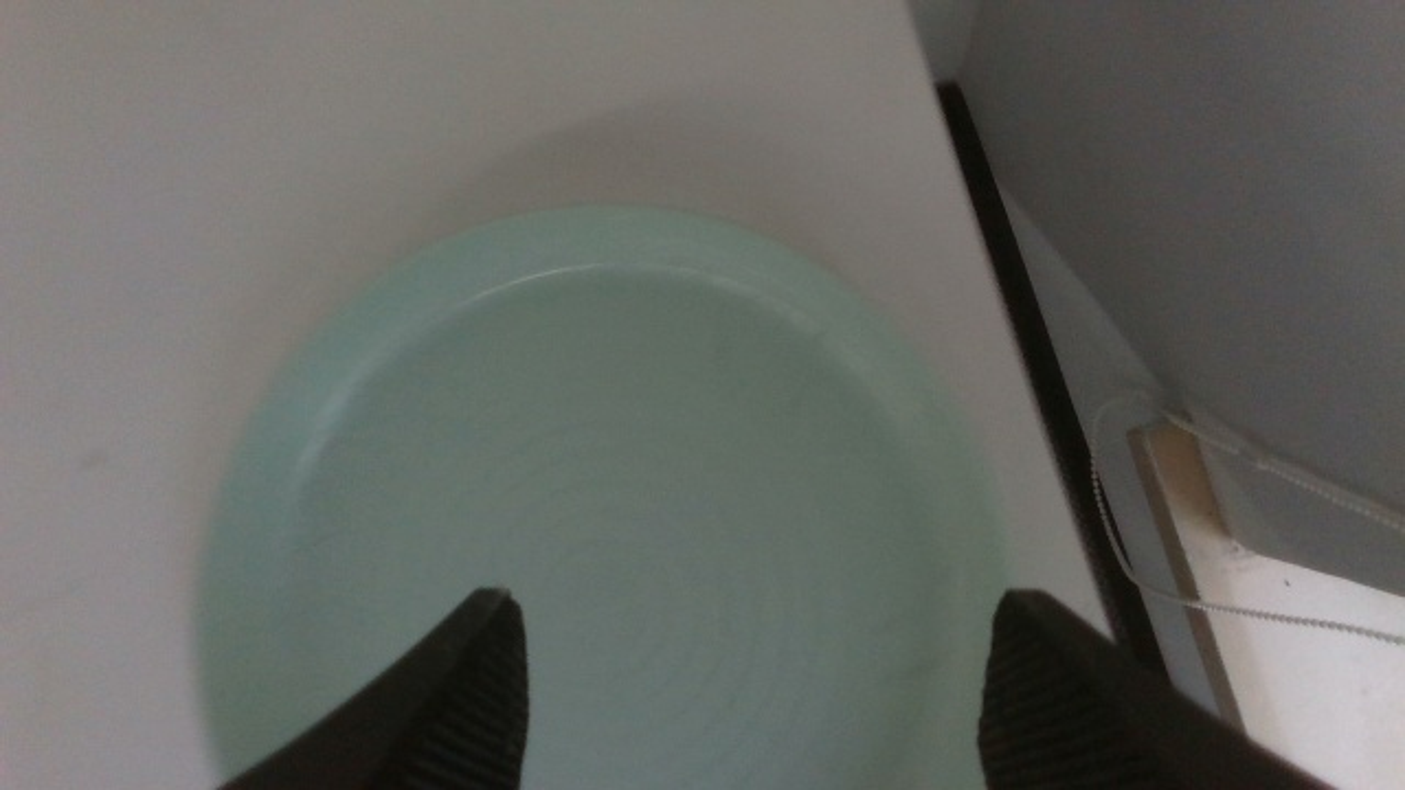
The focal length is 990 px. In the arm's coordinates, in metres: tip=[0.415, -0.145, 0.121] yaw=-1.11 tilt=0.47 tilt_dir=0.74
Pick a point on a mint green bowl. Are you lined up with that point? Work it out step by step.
Mint green bowl: at (593, 505)
Going straight down, the gripper lands at: (793, 585)
Error right in the picture: about -0.048 m
Error up in the picture: about 0.018 m
Picture right, in the arm's axes = (cos(yaw), sin(yaw)) = (cos(-1.11), sin(-1.11)) = (0.445, -0.896)
Picture up, in the arm's axes = (-sin(yaw), cos(yaw)) = (0.896, 0.445)
Move = error right * picture right + error up * picture up = -0.048 * (0.445, -0.896) + 0.018 * (0.896, 0.445) = (-0.005, 0.051) m
New position = tip + move = (0.415, -0.145) + (-0.005, 0.051) = (0.410, -0.094) m
Distance to move = sqrt((-0.005)^2 + 0.051^2) = 0.051 m
Lined up (within 0.02 m)? 0.051 >= 0.02, so no
